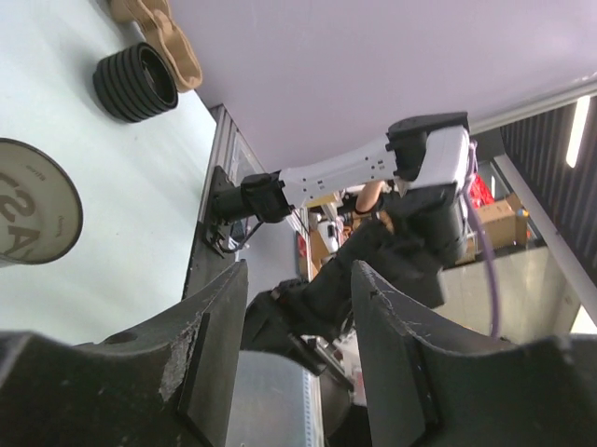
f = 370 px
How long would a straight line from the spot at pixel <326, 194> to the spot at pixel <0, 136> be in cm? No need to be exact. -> approx. 44 cm
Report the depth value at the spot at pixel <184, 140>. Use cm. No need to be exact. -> approx. 66 cm
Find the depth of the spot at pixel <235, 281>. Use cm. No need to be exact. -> approx. 12 cm
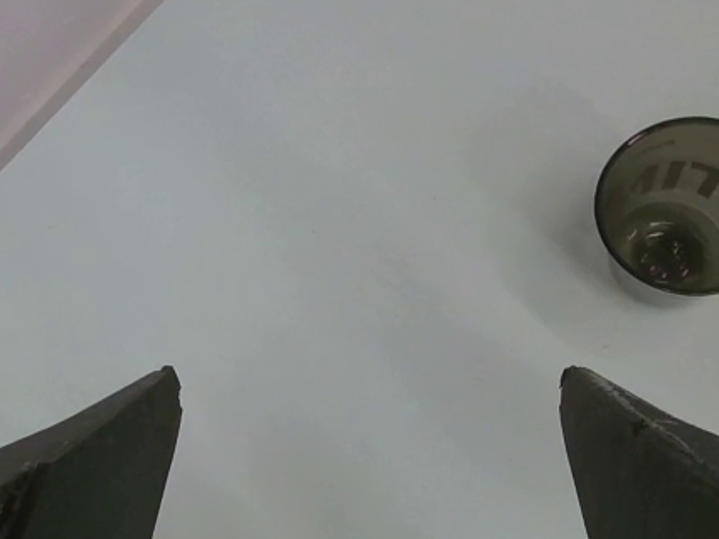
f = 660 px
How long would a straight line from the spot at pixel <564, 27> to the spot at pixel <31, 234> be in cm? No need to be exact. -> approx. 43 cm
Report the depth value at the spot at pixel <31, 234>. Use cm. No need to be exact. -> approx. 53 cm
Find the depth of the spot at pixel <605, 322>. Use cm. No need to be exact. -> approx. 39 cm
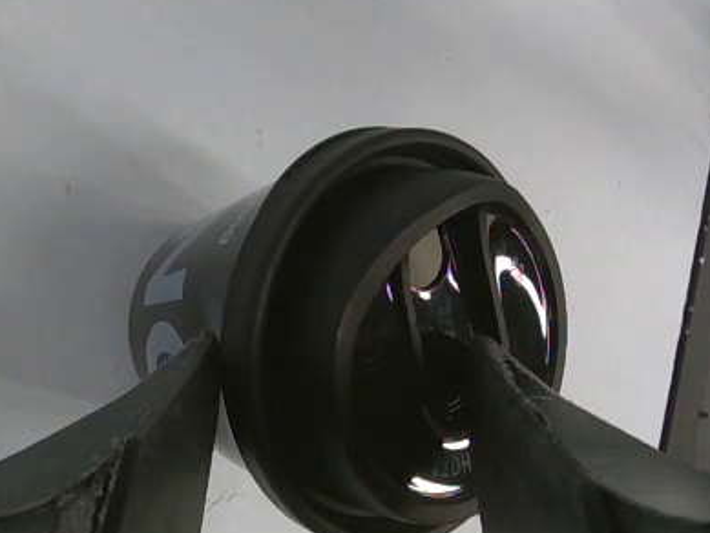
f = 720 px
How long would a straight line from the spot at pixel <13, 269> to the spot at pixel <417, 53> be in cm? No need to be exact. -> approx. 17 cm
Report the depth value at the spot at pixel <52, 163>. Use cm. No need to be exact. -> approx. 20 cm
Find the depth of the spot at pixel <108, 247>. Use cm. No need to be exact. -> approx. 21 cm
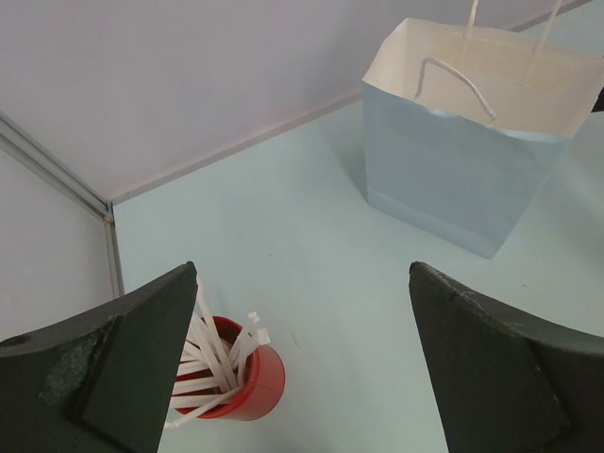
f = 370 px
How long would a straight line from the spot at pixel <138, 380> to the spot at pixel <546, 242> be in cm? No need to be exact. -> approx. 60 cm
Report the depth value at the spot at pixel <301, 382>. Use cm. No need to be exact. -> approx. 51 cm
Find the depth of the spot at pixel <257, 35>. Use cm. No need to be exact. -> approx. 58 cm
